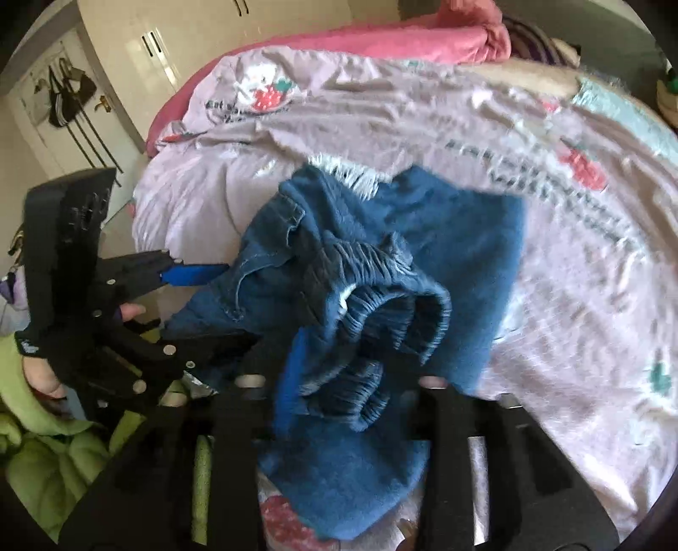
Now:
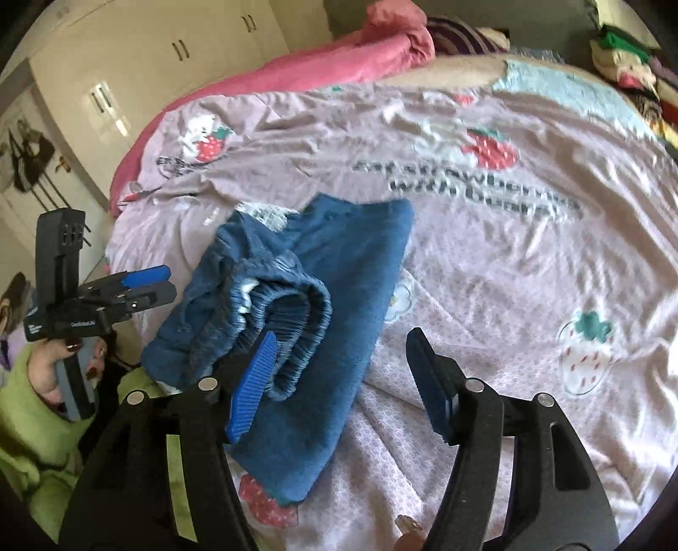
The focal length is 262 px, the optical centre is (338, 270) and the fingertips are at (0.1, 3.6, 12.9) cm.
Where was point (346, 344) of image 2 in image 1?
[450, 364]
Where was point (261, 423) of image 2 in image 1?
[322, 448]
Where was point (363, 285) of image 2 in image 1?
[479, 293]
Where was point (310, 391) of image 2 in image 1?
[395, 417]
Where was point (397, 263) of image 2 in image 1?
[513, 272]
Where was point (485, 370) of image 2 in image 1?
[583, 412]
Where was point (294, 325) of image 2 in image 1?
[389, 334]
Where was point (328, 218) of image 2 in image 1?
[429, 198]
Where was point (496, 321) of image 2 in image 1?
[594, 358]
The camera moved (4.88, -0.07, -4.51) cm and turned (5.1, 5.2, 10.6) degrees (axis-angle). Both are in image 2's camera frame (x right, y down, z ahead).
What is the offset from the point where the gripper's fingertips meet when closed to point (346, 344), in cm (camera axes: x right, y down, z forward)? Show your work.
In image 1: (450, 364)
Lens distortion: too large to triangulate
Depth by eye ≈ 15.7 cm
Right of the camera ≈ 0.5 cm
Down from the camera ≈ 4.6 cm
Offset = (right, down, depth) - fingertips = (0.5, 4.6, 15.7) - (0.1, 3.6, 12.9) = (0.4, 1.0, 2.8) cm
If I closed now, would that point be between the fingertips? no
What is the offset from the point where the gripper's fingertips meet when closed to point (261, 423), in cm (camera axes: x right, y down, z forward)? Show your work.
In image 1: (322, 448)
Lens distortion: too large to triangulate
Depth by eye ≈ 14.7 cm
Right of the camera ≈ -5.1 cm
Down from the camera ≈ 10.2 cm
Offset = (right, down, depth) - fingertips = (-5.1, 10.2, 14.7) - (0.1, 3.6, 12.9) = (-5.2, 6.6, 1.8) cm
If I closed now, would that point be between the fingertips? no
